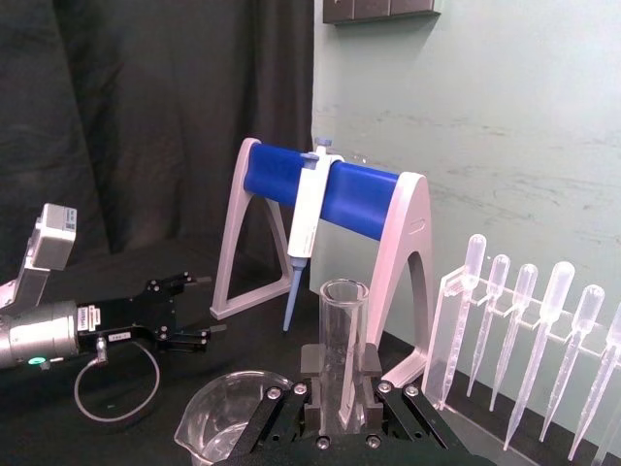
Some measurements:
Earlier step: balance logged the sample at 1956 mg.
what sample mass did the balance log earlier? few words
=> 1956 mg
Point (20, 307) and the test tube seen at (342, 340): distance? [inches] Roughly is fine. Tell me briefly.
=> About 14 in.
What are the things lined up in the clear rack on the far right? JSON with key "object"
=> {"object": "plastic transfer pipettes"}
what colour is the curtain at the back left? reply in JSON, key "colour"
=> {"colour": "black"}
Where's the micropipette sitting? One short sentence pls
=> The micropipette is hanging on the stand's horizontal bar.
